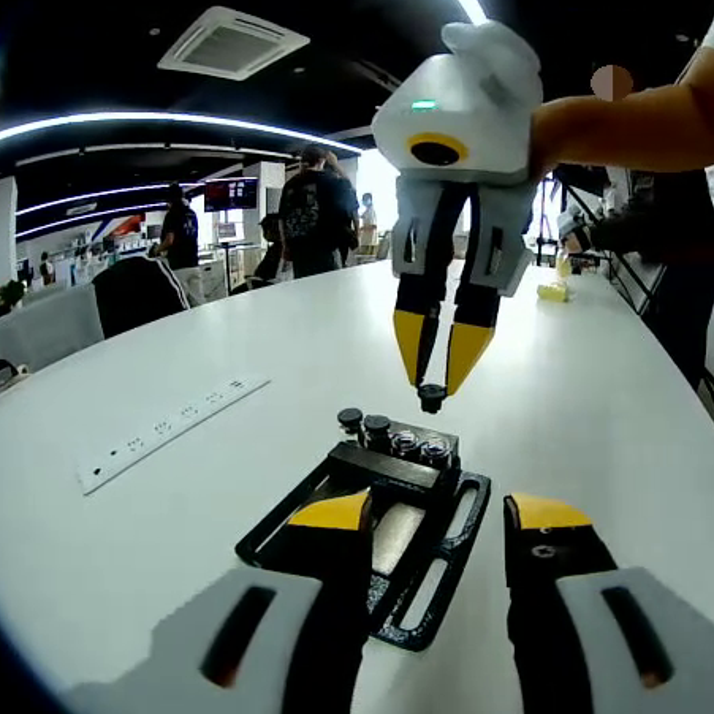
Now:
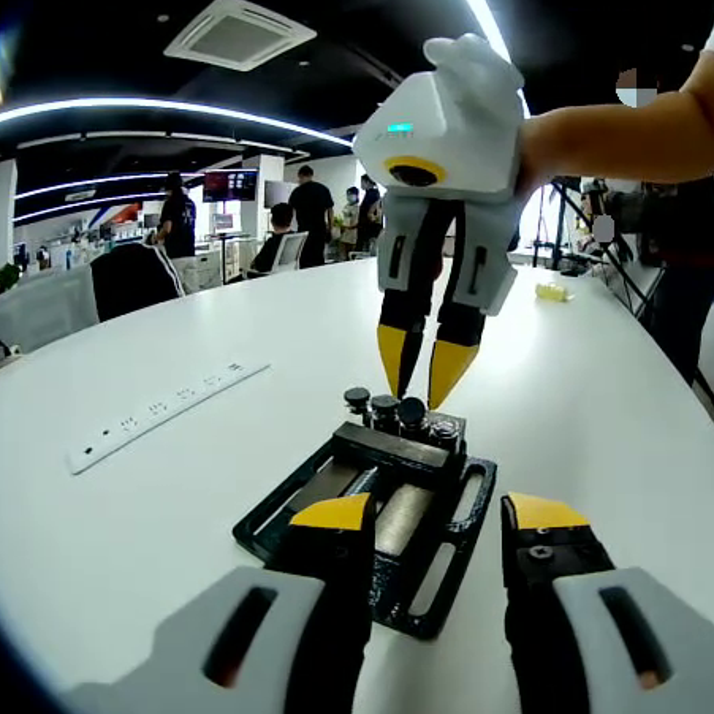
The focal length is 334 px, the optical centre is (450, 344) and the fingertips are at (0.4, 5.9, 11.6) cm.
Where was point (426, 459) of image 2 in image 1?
[417, 480]
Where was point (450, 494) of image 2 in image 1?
[442, 513]
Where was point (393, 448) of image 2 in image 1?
[385, 469]
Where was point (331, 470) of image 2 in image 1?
[327, 490]
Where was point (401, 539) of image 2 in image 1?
[392, 557]
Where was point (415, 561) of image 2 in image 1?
[406, 578]
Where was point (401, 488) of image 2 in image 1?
[393, 507]
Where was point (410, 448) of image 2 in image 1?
[401, 468]
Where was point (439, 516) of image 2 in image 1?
[430, 535]
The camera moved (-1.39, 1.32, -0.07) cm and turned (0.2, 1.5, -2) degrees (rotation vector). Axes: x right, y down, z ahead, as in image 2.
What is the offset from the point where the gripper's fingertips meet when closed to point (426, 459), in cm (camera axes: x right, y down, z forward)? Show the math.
In image 1: (417, 480)
Lens distortion: small
Without the rotation = (417, 480) rotated by (-0.2, -1.5, 2) degrees = (403, 480)
Parallax in x = 403 − 426 = -23 px
Pixels from centre = 403 − 450 = -47 px
Depth = (focal length × move right − pixels from centre × move ahead) / parallax = (334 × (-1.39) − (-47) × (-0.07)) / (-23) = (-464.26 − 3.29) / (-23) = -467.55 / (-23) = 20.3 cm
Right of the camera ≈ -1.5 cm
Down from the camera ≈ 7.3 cm
Offset = (right, down, depth) − fingertips = (-1.5, 7.3, 20.3) − (0.4, 5.9, 11.6) = (-1.9, 1.4, 8.7) cm
Between the fingers? no
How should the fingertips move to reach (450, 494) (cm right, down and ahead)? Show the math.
In image 1: (442, 513)
Lens distortion: large, but it has little effect on this depth
Without the rotation = (442, 513) rotated by (-0.2, -1.5, 2) degrees = (427, 514)
Parallax in x = 427 − 450 = -23 px
Pixels from centre = 427 − 450 = -23 px
Depth = (focal length × move right − pixels from centre × move ahead) / parallax = (334 × (-1.39) − (-23) × (-0.07)) / (-23) = (-464.26 − 1.61) / (-23) = -465.87 / (-23) = 20.3 cm
Right of the camera ≈ 0.0 cm
Down from the camera ≈ 9.8 cm
Offset = (right, down, depth) − fingertips = (0.0, 9.8, 20.3) − (0.4, 5.9, 11.6) = (-0.4, 3.9, 8.7) cm
Between the fingers? no
